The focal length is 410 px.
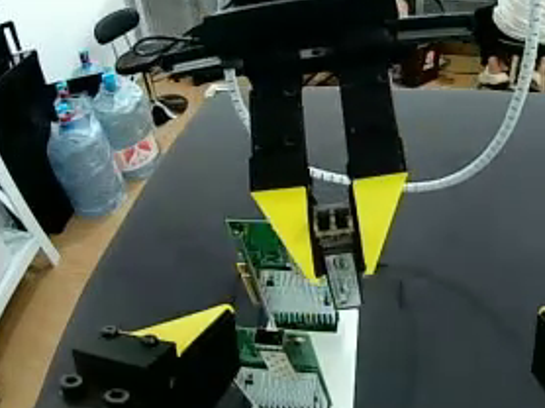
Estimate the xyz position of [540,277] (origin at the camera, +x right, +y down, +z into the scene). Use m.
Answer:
(0.257, 0.080, 0.341)

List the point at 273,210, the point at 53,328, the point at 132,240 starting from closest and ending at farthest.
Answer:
the point at 273,210
the point at 132,240
the point at 53,328

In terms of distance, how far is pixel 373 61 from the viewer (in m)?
0.16

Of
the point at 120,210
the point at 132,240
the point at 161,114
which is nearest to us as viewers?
the point at 132,240

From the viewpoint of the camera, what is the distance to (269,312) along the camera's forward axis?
327mm

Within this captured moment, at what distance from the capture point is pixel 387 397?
0.985ft

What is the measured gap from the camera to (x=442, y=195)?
45.3 centimetres

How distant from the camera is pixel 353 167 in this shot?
5.87 inches

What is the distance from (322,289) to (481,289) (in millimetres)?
172

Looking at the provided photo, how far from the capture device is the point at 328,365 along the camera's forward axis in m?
0.33

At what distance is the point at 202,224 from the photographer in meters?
0.49

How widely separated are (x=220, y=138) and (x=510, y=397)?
508 mm

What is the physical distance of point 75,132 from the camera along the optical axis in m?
1.51

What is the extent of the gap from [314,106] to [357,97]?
49.4 centimetres

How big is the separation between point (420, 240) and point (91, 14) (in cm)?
236.2

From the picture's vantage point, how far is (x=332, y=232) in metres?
0.15

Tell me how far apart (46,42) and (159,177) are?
178.4 centimetres

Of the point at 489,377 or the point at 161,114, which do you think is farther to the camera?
the point at 161,114

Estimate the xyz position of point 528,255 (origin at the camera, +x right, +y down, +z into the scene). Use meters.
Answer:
(0.258, 0.060, 0.364)

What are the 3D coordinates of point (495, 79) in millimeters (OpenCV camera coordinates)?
(1134, -645, 1839)

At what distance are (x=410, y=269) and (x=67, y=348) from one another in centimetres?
37.1

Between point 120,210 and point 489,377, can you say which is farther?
point 120,210

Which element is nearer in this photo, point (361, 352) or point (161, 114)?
point (361, 352)
